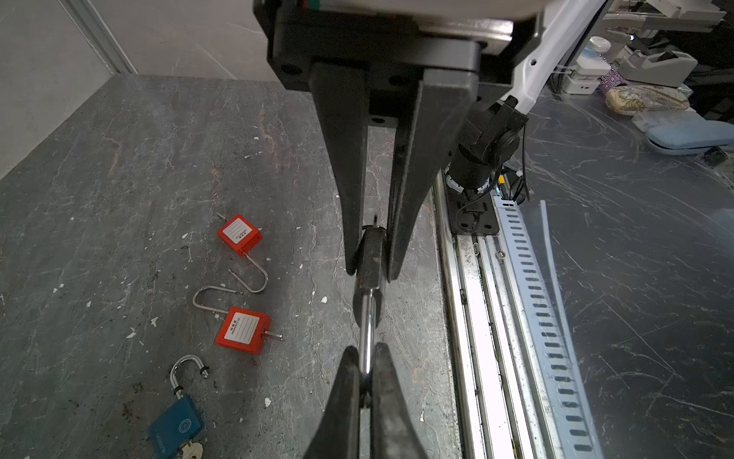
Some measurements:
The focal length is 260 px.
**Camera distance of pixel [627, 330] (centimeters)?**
Close to 31.2 cm.

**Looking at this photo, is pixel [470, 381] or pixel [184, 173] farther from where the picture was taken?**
pixel [184, 173]

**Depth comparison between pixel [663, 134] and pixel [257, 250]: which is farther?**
Pixel [663, 134] is the farther one.

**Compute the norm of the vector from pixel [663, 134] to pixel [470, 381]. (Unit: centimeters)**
The distance is about 57.3 cm.

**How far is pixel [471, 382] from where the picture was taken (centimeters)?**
Its depth is about 28.3 cm.

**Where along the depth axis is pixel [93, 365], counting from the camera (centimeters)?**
About 28.2 cm from the camera.

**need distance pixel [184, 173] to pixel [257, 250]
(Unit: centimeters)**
About 20.7 cm.

